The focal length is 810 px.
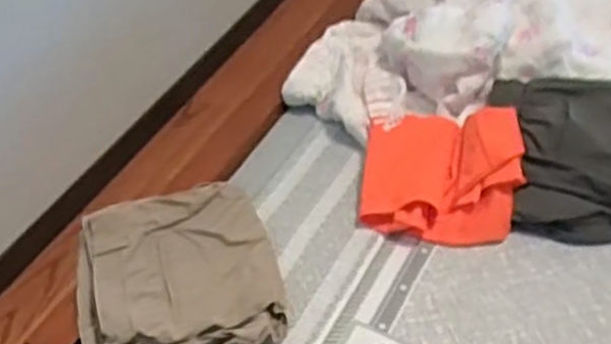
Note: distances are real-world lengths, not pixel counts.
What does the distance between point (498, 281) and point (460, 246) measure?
3.11 inches

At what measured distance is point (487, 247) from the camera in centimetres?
118.4

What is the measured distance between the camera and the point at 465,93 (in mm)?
1366

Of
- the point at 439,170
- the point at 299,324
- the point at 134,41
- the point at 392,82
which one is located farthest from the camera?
the point at 134,41

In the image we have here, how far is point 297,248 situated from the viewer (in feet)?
3.924

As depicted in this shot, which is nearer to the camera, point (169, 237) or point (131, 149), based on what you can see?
point (169, 237)

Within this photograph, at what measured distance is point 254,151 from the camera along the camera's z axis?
4.540ft

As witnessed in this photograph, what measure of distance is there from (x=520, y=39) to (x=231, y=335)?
738mm

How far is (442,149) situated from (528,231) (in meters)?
0.180

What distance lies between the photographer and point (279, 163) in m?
1.346

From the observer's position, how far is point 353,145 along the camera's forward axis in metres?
1.333

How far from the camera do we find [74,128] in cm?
212.9

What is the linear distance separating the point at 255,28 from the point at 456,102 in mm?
1340

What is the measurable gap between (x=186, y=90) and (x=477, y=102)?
1217 millimetres

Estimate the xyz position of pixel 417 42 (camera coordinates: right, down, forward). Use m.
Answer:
(0.192, -0.222, 1.388)

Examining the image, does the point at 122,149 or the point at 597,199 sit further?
the point at 122,149

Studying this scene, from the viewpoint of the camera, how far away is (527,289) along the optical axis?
1129 mm

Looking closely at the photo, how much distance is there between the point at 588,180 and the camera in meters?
1.189

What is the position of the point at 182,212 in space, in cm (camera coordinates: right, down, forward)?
(-17.4, 5.7, 116.6)

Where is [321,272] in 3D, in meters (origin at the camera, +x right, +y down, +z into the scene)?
(0.023, 0.143, 1.157)

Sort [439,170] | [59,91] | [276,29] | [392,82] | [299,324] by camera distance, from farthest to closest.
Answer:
[276,29] → [59,91] → [392,82] → [439,170] → [299,324]

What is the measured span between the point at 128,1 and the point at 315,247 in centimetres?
141.2

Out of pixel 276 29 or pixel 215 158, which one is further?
pixel 276 29
